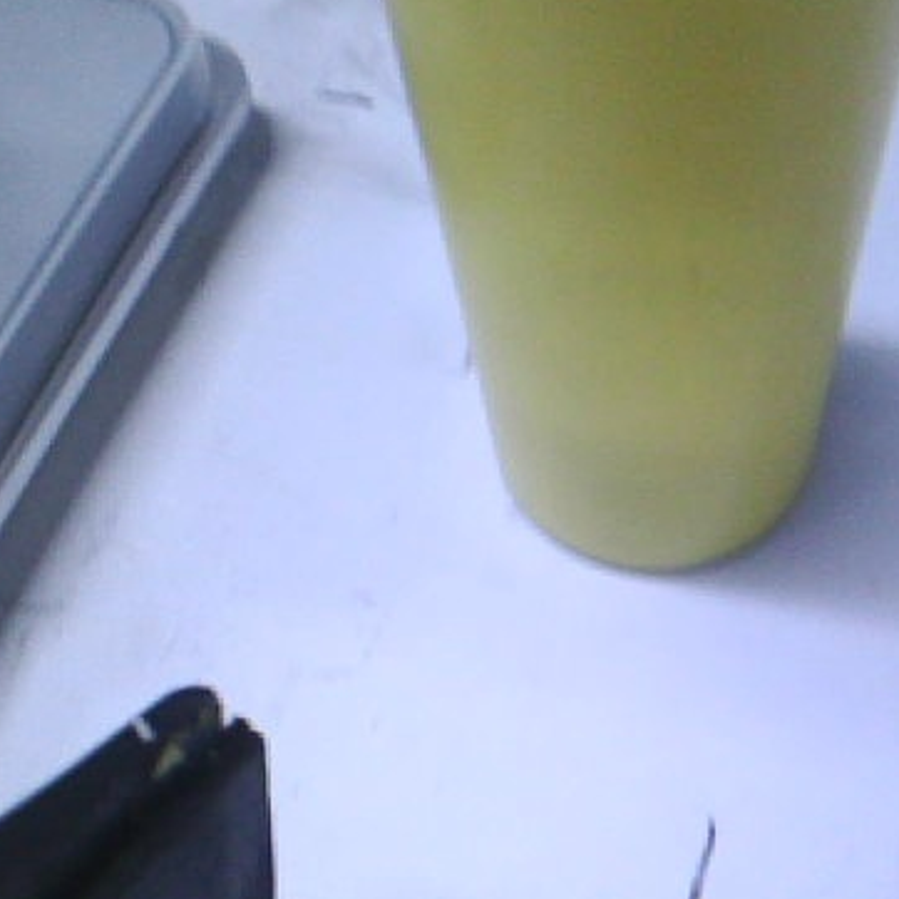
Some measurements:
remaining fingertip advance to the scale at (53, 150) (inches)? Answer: 5.8 in
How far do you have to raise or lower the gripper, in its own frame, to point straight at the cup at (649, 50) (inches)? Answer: up by 2.5 in
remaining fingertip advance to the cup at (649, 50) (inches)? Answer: 0.8 in
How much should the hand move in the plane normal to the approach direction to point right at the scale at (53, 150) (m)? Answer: left by 0.117 m, then up by 0.037 m
